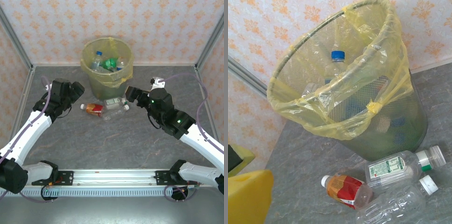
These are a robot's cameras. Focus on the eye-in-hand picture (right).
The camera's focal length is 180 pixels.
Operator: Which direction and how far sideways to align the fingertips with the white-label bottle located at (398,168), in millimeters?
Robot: It's 65 mm right.
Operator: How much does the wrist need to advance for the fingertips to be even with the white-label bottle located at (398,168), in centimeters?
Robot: 20.4 cm along the approach axis.
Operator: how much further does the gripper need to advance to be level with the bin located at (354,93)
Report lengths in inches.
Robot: About 6.1 in.
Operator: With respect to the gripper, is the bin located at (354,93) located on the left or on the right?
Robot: Easy: left.
